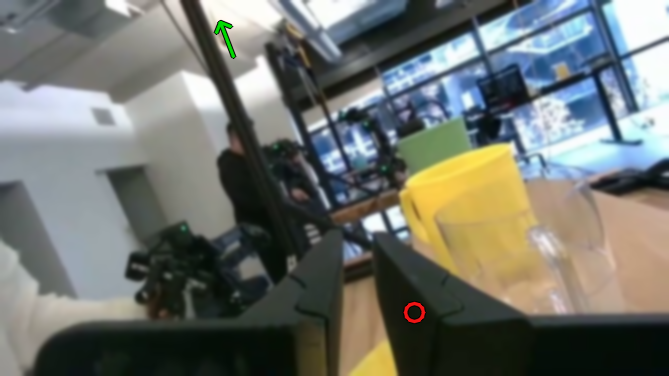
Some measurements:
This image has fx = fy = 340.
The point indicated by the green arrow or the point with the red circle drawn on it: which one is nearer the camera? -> The point with the red circle drawn on it is closer to the camera.
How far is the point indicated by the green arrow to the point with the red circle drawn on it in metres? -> Roughly 3.92 metres in a straight line.
